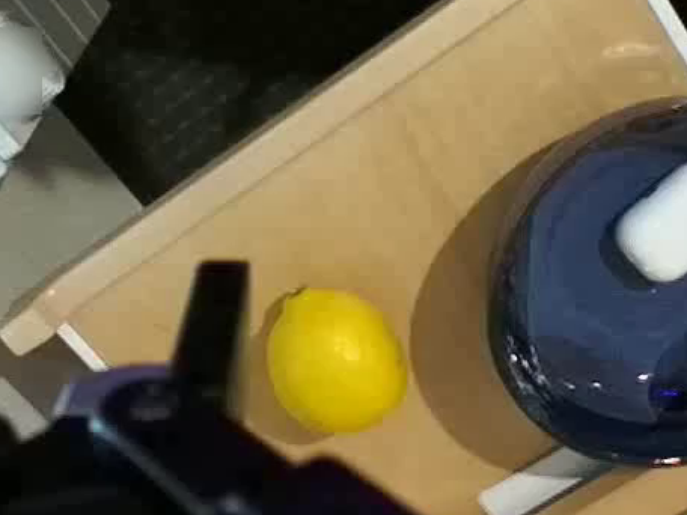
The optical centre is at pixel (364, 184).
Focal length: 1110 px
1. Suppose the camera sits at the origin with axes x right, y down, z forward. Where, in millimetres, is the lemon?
[-13, 84, 536]
